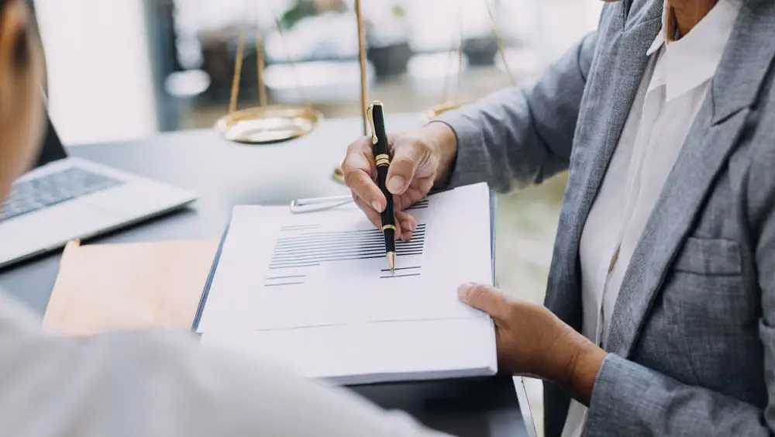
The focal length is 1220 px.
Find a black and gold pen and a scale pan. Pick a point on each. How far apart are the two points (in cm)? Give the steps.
Black and gold pen: pixel (383, 175), depth ≈ 100.6 cm
Scale pan: pixel (268, 124), depth ≈ 128.8 cm
Gap in the image plane ≈ 13.8 cm
Depth gap = 128.8 − 100.6 = 28.2 cm
Straight-line distance = √(gap in the image plane² + depth gap²) = √(13.8² + 28.2²) = 31.4 cm
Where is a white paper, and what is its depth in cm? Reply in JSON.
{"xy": [356, 290], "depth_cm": 88.8}
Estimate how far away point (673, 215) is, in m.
0.84
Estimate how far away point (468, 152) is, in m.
1.07
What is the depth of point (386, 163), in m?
1.01
